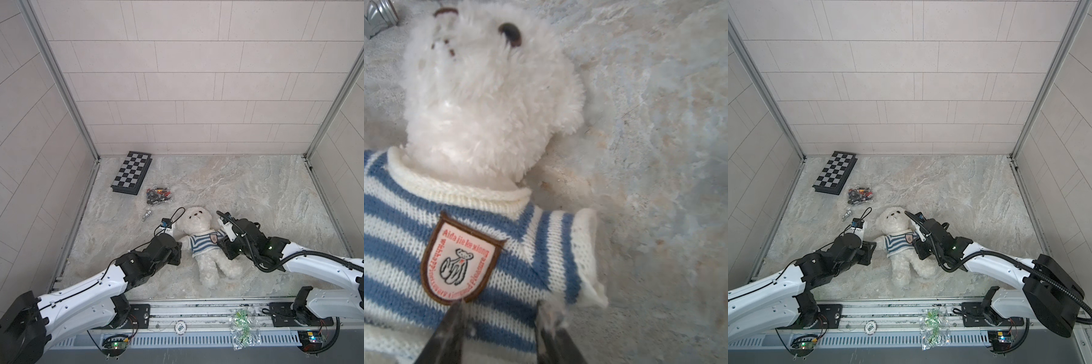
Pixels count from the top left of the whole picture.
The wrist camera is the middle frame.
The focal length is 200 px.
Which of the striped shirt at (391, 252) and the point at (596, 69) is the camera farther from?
the point at (596, 69)
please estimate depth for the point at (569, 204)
18.1 cm
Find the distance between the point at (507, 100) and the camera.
11.1 cm
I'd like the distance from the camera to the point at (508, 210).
10.0 cm
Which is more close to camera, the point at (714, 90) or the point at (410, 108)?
the point at (410, 108)
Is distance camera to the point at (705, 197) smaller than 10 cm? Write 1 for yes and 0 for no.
0
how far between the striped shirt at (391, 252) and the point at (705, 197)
21.8 cm
